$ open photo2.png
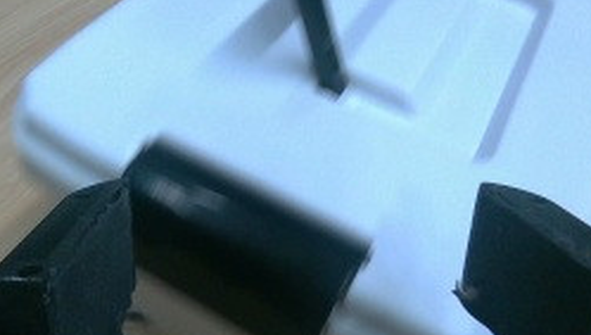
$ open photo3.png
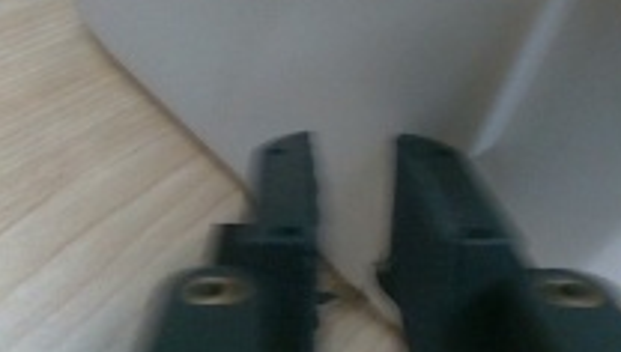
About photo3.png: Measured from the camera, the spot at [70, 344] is 5.3in away.
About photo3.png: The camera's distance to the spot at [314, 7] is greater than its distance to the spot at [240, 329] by 1.3in.
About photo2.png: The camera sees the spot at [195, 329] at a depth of 8.8in.
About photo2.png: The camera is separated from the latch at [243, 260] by 5.2in.
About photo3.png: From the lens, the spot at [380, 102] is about 4.0in away.
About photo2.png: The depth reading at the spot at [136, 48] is 7.1in.
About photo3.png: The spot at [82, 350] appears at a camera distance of 5.3in.
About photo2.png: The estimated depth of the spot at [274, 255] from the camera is 5.2in.
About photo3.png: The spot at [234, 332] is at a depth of 2.6in.
